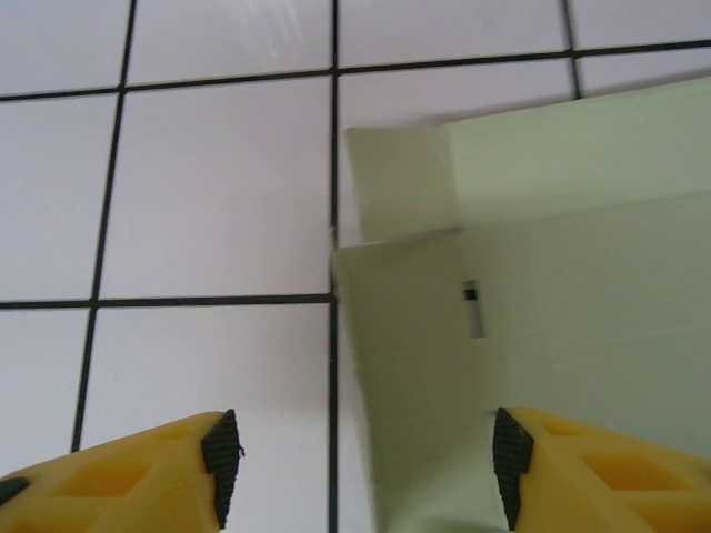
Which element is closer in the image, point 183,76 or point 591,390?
point 591,390

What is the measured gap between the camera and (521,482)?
7.9cm

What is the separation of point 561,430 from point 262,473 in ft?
0.38

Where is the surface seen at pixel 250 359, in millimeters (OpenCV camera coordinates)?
(-40, 33, 167)

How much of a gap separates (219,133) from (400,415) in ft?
0.46

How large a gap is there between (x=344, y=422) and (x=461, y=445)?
4.1cm

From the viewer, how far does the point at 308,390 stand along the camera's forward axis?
0.531 ft

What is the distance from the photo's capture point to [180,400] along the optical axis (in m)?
0.17

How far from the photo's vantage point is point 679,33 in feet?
0.58

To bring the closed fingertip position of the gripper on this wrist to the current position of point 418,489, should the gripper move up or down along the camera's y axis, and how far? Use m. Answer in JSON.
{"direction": "down", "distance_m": 0.041}

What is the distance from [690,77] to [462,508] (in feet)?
0.61

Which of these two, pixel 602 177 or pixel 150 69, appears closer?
pixel 602 177

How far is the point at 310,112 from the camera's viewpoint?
18.8 centimetres

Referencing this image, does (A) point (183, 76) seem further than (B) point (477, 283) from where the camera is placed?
Yes

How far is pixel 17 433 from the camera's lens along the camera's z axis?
0.17m

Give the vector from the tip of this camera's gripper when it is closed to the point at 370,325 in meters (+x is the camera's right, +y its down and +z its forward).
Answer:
(0.004, -0.014, 0.071)

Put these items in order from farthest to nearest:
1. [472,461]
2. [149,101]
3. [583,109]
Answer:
[149,101], [583,109], [472,461]

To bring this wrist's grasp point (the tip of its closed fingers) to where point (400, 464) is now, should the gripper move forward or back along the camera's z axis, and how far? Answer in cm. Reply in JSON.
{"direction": "forward", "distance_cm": 5.9}

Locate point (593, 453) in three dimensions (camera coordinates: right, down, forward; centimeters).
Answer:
(3.8, 2.9, 6.9)

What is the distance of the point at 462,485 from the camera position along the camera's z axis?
149 millimetres

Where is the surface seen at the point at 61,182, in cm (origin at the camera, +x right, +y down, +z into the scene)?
(-13.1, -3.9, 19.4)

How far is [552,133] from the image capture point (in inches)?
6.82

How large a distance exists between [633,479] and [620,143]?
0.468 ft

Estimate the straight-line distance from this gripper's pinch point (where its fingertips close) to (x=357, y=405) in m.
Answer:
0.07

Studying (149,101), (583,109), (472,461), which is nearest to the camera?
(472,461)

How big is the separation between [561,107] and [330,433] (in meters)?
0.16

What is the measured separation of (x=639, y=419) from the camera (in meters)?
0.15
